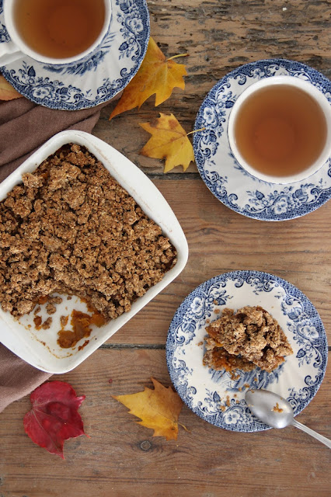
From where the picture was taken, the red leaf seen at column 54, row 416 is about 61.8 cm away.
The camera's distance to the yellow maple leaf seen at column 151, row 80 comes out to 60.0 cm.
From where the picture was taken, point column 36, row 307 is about 59.3 cm away.
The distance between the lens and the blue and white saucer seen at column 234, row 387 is 60.5 cm.
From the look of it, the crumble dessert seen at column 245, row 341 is 58.9 cm from the camera.
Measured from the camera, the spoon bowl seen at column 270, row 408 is 59.1 cm away.
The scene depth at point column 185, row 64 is 61.4 cm.
